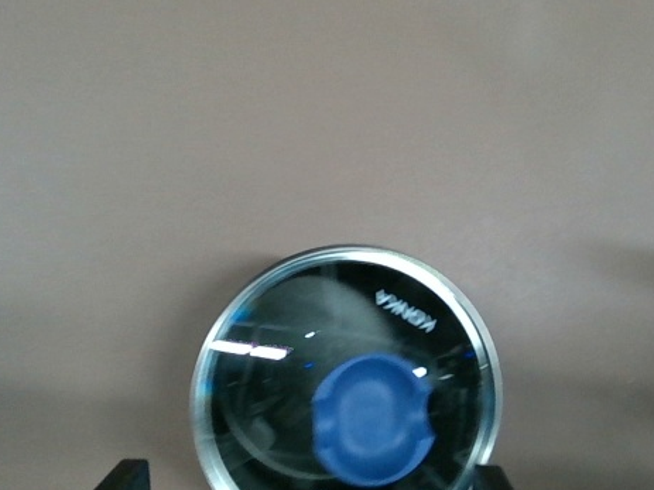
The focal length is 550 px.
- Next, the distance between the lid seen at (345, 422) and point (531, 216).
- 247mm.
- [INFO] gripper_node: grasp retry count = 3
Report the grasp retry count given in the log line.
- The grasp retry count is 3.
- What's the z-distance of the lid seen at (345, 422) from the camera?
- 249mm.
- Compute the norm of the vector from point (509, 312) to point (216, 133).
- 249mm.
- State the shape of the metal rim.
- The metal rim is circular.
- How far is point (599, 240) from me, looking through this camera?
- 423mm.
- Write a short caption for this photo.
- Glass lid with blue knob
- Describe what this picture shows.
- A round glass lid with a shiny metal rim and a blue knob sits against a plain grey-beige surface, with dark gripper tips at the bottom edge.
